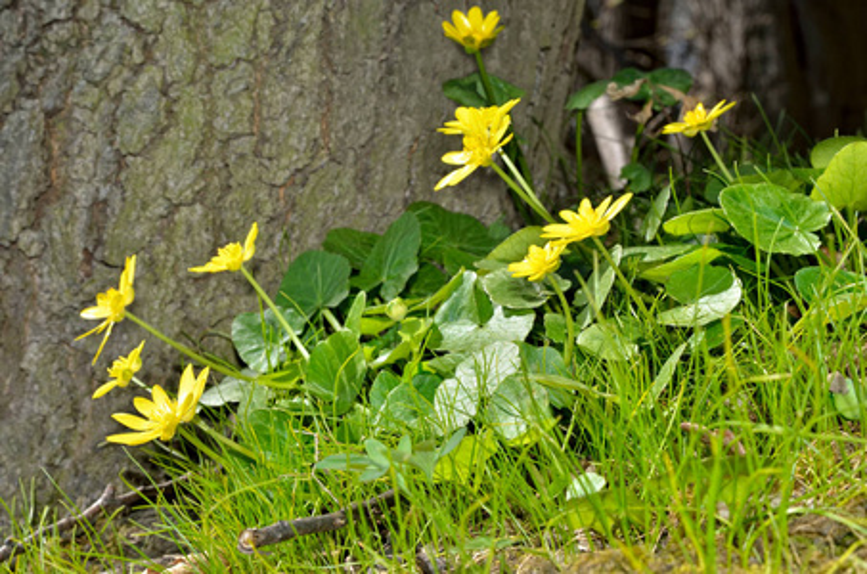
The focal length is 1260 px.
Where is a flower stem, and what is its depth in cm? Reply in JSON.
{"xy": [190, 351], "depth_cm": 46.0}
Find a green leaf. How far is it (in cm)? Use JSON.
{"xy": [774, 217], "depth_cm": 43.7}
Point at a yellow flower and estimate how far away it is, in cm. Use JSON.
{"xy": [111, 305], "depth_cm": 43.2}
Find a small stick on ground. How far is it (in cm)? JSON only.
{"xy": [314, 523], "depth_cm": 38.4}
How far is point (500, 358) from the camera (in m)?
0.43
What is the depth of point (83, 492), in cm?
48.7
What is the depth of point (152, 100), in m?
0.48
